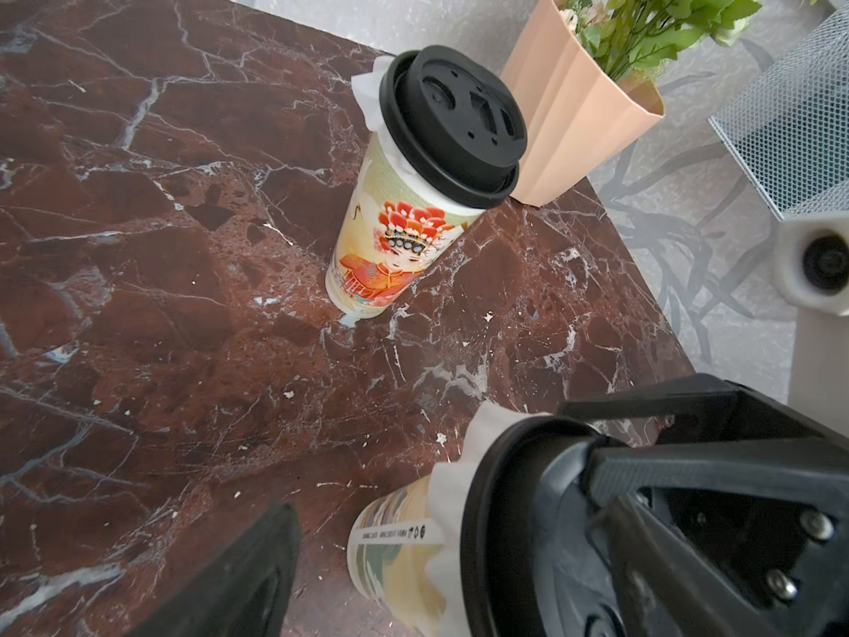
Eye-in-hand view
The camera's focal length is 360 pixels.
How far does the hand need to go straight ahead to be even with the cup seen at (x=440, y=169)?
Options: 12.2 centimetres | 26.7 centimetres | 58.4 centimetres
12.2 centimetres
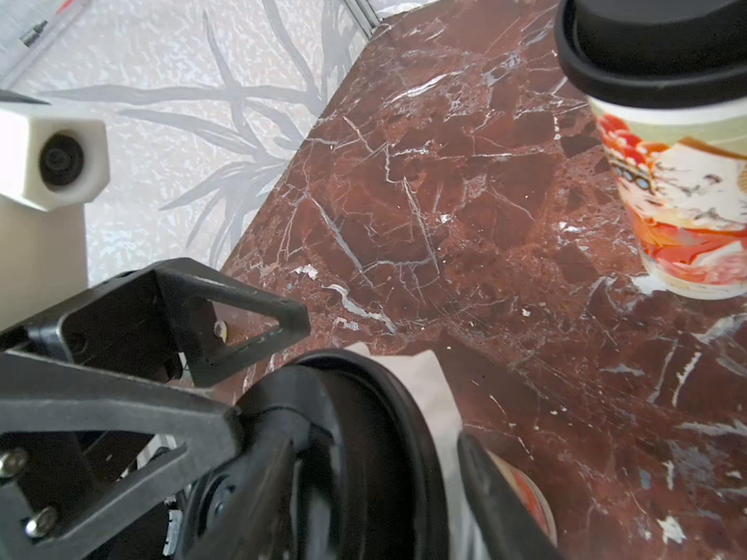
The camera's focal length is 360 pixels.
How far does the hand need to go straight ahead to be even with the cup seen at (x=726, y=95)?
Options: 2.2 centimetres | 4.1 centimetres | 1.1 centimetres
4.1 centimetres
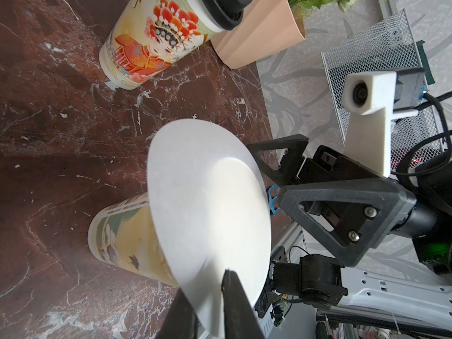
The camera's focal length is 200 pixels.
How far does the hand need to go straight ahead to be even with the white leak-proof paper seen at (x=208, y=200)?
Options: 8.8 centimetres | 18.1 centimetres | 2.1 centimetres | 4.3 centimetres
2.1 centimetres
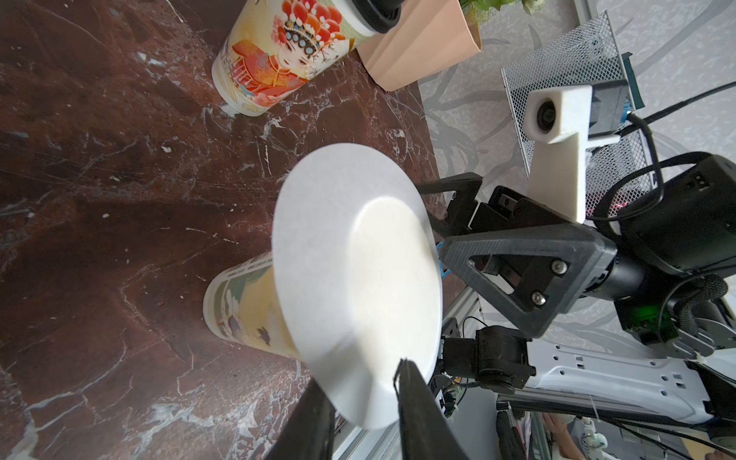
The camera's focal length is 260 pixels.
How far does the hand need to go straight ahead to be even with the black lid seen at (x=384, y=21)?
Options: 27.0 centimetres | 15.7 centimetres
15.7 centimetres
